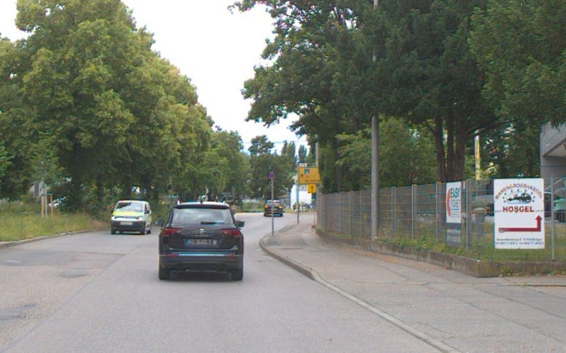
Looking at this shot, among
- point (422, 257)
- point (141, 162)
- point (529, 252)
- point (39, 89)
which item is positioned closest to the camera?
point (529, 252)

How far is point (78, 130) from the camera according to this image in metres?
60.1

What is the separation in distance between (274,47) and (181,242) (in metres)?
25.2

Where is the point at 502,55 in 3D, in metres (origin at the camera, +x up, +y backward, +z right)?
(2.47, -22.35, 4.66)

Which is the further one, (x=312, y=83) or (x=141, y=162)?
(x=141, y=162)

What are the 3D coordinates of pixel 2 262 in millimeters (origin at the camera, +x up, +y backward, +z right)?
(-2324, -28945, -8001)

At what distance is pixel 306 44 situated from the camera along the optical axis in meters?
45.5

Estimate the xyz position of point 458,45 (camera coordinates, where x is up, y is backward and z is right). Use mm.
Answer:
(3251, -27250, 4552)

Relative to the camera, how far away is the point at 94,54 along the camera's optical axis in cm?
6011

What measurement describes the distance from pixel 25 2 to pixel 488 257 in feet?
151

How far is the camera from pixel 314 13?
40681 mm

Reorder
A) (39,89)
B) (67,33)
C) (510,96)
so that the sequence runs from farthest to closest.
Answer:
(67,33), (39,89), (510,96)

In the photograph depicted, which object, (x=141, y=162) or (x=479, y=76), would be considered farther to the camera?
(x=141, y=162)

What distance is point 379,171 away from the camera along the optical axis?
1202 inches

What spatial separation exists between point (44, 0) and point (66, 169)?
1025cm

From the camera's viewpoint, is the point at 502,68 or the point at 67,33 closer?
the point at 502,68

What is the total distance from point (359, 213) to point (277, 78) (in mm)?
11941

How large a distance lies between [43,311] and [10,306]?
3.76 ft

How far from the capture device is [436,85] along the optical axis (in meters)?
28.2

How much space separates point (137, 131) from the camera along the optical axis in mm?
62271

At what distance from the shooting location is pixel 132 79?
6201 cm

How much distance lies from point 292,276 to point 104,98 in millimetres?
37412

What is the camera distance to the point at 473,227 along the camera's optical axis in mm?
21028
